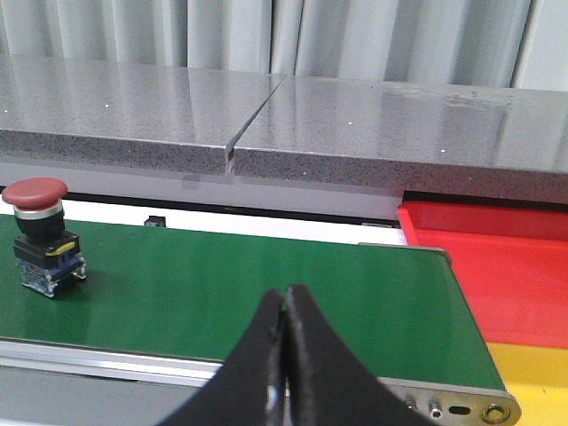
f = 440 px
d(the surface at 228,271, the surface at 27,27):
115.1 cm
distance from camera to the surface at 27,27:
115.9 cm
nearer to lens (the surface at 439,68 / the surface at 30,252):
the surface at 30,252
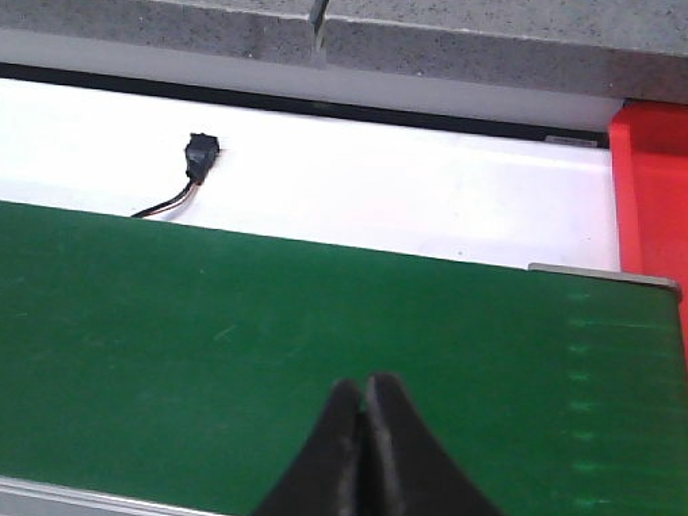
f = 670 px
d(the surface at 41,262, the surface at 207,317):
9.9 cm
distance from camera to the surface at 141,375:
32.3 cm
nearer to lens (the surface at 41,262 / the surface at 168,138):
the surface at 41,262
